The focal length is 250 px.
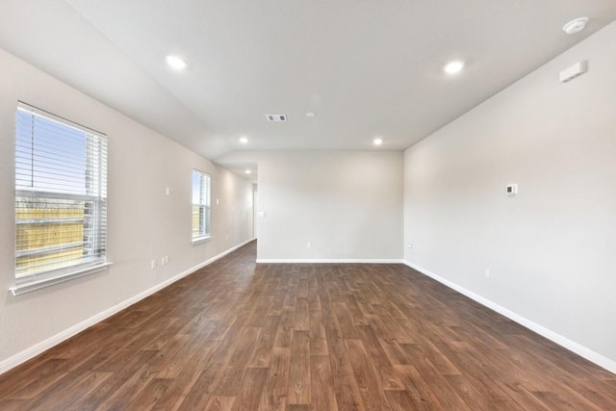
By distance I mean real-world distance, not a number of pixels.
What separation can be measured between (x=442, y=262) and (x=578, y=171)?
243cm

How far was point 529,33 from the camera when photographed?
197 centimetres

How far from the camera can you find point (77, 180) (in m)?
2.53

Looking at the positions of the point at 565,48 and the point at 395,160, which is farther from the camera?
the point at 395,160

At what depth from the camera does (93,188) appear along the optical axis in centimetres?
273

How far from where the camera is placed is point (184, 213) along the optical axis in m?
4.64

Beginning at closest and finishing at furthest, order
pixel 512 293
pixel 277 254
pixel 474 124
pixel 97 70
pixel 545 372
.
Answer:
1. pixel 545 372
2. pixel 97 70
3. pixel 512 293
4. pixel 474 124
5. pixel 277 254

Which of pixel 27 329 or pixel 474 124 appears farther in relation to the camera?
pixel 474 124

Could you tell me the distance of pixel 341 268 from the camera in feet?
17.4

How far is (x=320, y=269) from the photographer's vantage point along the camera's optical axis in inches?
203

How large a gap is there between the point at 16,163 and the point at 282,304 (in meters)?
2.83

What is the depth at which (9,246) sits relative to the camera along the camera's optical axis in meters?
1.91

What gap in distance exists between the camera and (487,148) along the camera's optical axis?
125 inches

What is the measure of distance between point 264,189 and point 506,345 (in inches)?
189

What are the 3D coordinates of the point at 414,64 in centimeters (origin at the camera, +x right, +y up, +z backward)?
(101, 134, -240)

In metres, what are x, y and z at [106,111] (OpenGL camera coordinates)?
(-2.29, 1.07, -2.86)

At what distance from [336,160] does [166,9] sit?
4.44 meters

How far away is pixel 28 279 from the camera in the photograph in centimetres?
204

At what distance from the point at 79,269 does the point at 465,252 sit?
4.63 metres

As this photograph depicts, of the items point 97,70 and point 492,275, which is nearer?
point 97,70

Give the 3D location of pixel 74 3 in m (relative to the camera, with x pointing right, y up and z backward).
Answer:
(-1.55, 1.34, -1.68)

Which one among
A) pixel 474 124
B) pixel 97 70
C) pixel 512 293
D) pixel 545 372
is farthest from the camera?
pixel 474 124

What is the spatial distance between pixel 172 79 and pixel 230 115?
42.2 inches
